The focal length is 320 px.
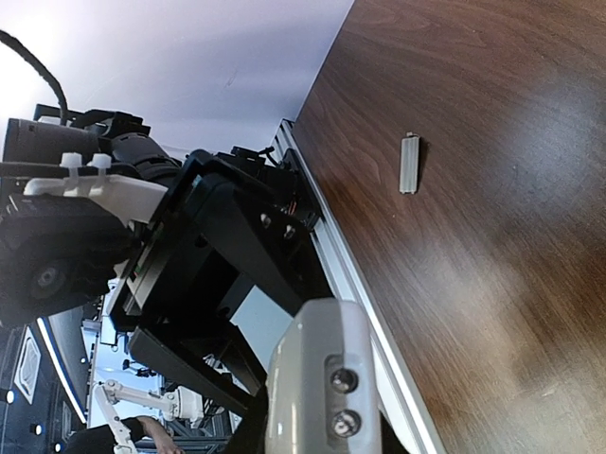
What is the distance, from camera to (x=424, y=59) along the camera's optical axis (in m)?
0.311

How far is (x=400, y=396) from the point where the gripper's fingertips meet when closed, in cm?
22.0

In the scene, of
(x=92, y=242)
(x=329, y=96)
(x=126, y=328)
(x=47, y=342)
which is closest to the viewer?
(x=92, y=242)

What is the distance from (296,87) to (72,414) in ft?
18.707

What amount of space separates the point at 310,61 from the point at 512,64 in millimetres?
446

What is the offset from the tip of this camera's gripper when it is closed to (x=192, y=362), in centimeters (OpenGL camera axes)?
(-5.1, -0.5, -3.3)

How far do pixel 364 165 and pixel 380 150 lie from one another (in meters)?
0.031

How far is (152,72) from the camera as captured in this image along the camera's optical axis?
0.529 metres

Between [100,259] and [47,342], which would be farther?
[47,342]

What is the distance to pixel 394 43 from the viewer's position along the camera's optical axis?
1.190 ft

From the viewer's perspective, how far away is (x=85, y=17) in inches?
16.22

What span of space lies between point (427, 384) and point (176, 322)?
0.214m

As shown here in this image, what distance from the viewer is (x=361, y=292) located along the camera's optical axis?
1.147 ft

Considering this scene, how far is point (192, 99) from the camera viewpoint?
59.2 cm

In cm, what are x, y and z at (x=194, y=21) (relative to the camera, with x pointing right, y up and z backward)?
(-20.7, 37.3, -48.1)

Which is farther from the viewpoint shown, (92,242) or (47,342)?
(47,342)

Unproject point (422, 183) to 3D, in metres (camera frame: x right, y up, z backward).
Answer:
(0.111, 0.041, -0.295)

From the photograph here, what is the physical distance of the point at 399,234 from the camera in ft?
1.030

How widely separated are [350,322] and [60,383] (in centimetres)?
571.5

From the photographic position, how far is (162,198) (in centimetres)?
13.4

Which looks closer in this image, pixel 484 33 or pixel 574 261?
pixel 574 261

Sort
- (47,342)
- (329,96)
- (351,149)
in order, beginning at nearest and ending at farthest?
(351,149)
(329,96)
(47,342)

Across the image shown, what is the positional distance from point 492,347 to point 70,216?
0.256 meters

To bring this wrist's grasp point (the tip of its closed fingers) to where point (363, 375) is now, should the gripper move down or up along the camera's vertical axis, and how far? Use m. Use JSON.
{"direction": "up", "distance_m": 0.027}

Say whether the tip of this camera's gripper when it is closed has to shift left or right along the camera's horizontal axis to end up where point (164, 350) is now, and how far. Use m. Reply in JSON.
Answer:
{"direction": "left", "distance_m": 0.064}

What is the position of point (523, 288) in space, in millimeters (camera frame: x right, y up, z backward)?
(150, -44, -186)

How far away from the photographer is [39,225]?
64 mm
